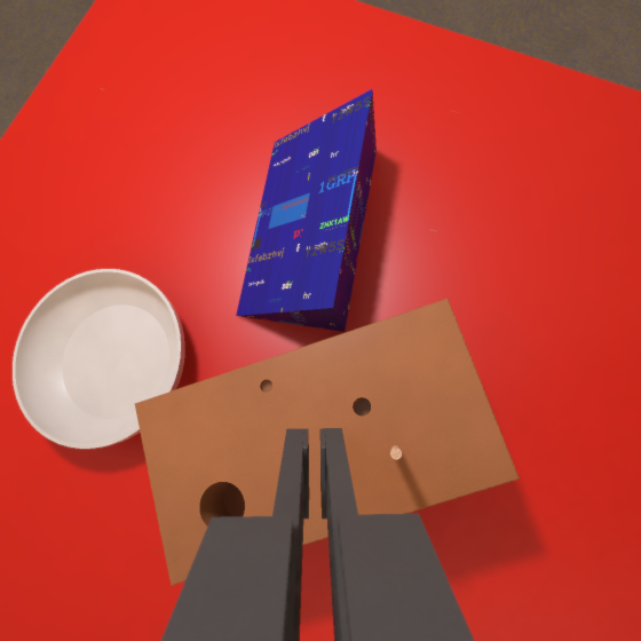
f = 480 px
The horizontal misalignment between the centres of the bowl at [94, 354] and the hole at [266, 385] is 122 millimeters.
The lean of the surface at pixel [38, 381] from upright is 40 deg.
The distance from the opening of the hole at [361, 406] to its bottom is 11 millimeters.
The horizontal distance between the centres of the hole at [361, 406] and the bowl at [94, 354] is 169 millimeters.
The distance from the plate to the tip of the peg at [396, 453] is 39 millimeters.
